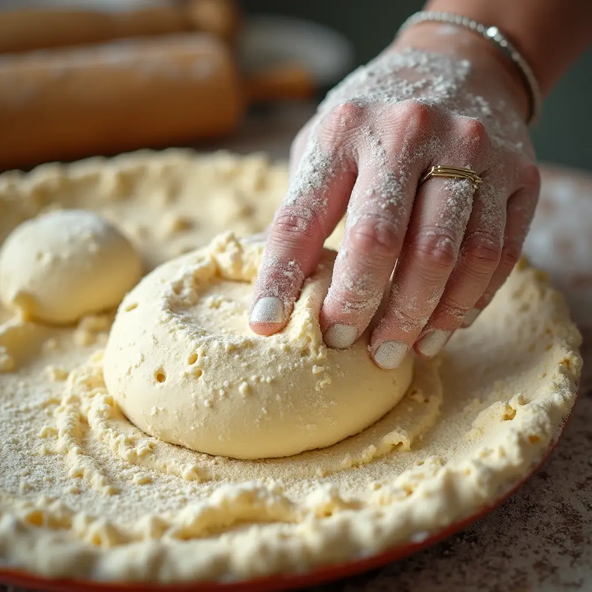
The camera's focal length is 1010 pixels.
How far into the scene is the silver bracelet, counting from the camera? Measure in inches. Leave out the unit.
17
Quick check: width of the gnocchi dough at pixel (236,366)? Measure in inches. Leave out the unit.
4
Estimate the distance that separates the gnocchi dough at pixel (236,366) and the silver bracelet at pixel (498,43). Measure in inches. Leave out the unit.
7
